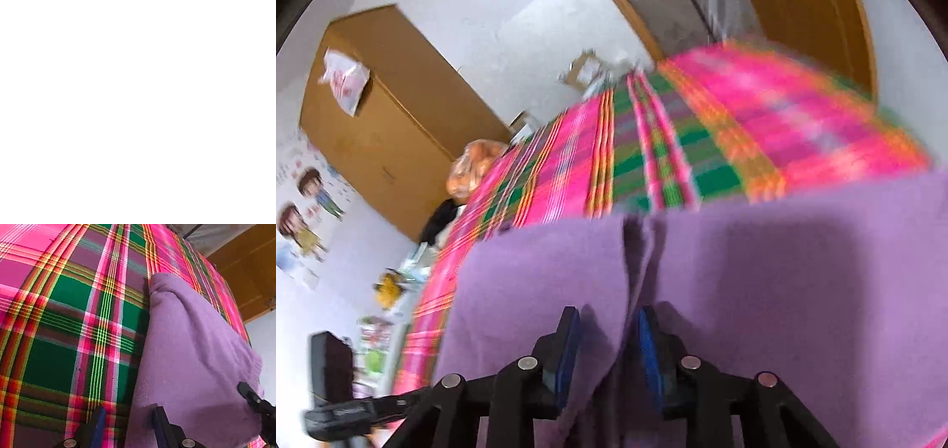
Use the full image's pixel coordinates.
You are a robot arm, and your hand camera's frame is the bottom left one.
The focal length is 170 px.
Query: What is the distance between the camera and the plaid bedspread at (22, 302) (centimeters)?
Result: Roughly 12.0 centimeters.
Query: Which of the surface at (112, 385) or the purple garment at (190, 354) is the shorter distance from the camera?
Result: The surface at (112, 385), I think.
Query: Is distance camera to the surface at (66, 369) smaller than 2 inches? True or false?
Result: false
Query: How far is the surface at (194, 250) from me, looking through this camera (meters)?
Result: Roughly 0.577 meters from the viewpoint.
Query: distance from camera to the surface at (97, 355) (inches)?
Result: Around 5.6 inches.
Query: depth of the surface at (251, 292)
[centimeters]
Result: Approximately 114.2 centimeters.
